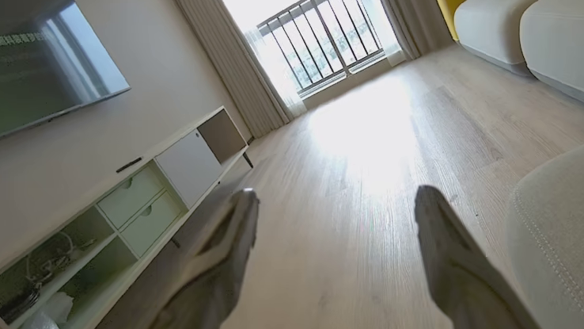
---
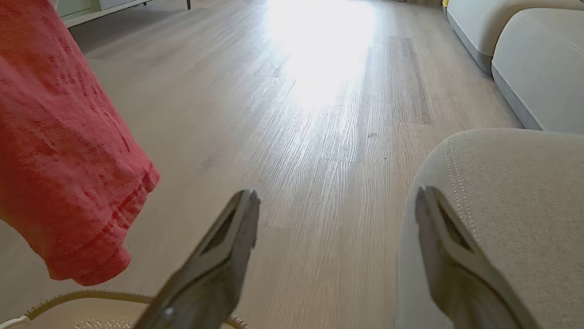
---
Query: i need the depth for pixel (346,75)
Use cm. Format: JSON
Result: {"result_cm": 156}
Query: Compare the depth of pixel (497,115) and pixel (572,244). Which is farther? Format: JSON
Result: {"result": "pixel (497,115)"}
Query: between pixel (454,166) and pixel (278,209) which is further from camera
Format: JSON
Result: {"result": "pixel (278,209)"}
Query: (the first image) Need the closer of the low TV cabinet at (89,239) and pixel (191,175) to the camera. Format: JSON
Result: {"result": "low TV cabinet at (89,239)"}
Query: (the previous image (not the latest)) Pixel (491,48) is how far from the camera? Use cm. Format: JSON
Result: {"result_cm": 169}
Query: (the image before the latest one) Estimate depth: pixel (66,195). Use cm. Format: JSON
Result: {"result_cm": 185}
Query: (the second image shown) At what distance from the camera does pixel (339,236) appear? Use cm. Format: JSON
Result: {"result_cm": 82}
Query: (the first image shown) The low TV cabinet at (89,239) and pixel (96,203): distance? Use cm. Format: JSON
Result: {"result_cm": 14}
